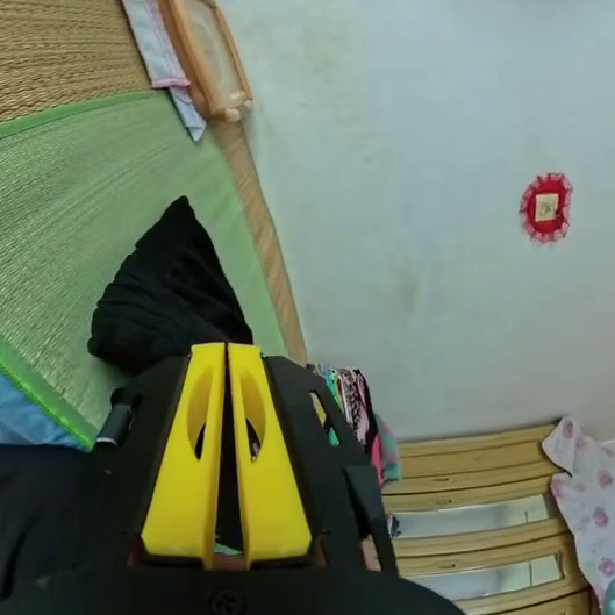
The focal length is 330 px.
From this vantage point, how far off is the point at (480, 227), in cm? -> 144.9 centimeters
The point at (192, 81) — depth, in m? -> 0.728 meters
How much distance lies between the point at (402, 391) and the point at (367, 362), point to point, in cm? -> 39.9 centimeters
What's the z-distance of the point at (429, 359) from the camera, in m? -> 1.981 meters
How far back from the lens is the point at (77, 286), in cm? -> 32.7 centimeters
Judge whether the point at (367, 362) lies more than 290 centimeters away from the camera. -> No
